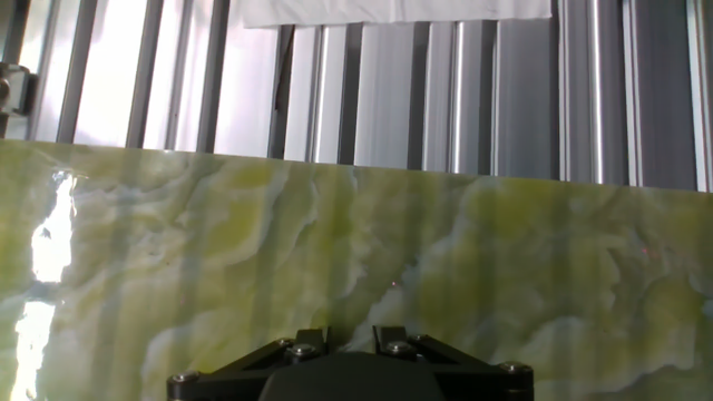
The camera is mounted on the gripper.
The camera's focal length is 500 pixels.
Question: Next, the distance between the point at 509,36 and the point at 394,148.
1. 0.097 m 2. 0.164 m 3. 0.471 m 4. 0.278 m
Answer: 1

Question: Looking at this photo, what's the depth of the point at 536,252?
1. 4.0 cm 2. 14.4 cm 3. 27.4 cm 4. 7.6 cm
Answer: 3

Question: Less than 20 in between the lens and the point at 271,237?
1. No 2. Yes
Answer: 2

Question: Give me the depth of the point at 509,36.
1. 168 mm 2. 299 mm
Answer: 2

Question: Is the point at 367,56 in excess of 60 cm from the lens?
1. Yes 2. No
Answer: 2

